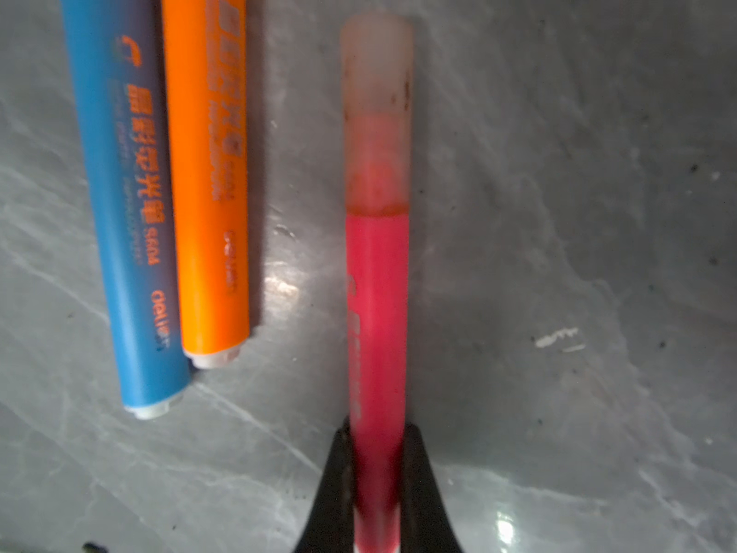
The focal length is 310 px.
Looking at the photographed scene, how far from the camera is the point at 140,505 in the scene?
109 mm

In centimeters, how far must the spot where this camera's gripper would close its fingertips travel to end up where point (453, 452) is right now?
2.6

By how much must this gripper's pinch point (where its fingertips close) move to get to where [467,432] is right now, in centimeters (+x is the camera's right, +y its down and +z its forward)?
(3.0, -0.3, 0.1)

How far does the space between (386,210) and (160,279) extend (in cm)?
5.6

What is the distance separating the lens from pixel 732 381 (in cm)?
8.9

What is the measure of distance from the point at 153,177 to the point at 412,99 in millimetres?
62

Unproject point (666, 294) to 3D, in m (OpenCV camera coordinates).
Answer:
(0.081, 0.004, 0.082)

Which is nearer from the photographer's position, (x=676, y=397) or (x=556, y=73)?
(x=556, y=73)

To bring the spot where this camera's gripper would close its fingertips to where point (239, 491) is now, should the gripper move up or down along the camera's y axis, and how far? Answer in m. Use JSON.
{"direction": "down", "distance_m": 0.019}

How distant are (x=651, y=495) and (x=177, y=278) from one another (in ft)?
0.509

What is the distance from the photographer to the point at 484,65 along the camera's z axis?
0.070 meters

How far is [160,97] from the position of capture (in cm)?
6.9

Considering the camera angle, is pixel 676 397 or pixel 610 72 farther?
pixel 676 397

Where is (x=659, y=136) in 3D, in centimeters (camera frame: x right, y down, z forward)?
(7.0, -3.2, 7.2)

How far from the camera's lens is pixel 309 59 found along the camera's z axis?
7.1 centimetres

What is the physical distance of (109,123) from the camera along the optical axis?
0.210ft

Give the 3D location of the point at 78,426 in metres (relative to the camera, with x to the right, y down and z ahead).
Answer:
(-0.091, 0.044, 0.101)

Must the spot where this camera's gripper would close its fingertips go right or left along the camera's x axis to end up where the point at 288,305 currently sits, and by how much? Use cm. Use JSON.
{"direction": "left", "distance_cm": 2.3}

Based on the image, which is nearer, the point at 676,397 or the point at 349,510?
the point at 349,510

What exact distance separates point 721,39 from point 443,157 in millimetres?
65

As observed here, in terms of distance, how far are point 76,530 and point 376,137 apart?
0.519 feet

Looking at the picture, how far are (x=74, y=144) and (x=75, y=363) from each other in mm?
59

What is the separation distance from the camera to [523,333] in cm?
8.7

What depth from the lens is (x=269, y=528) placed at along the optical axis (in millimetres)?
110

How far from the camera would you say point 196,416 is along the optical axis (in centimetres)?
9.8
